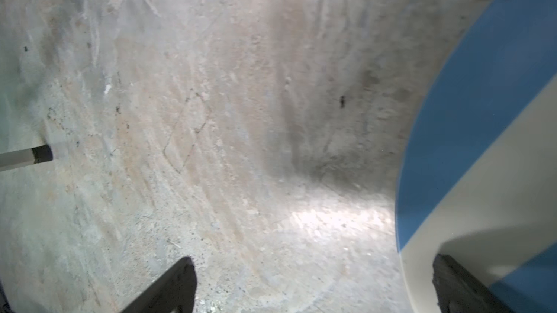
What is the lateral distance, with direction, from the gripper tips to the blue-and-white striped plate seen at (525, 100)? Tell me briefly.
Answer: 6.1 cm to the right, more or less.
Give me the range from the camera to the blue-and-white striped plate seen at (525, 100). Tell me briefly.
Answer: I'd estimate 7.1 cm.
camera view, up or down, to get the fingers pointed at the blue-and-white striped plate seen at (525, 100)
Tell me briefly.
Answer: Go up to aim at the blue-and-white striped plate seen at (525, 100).
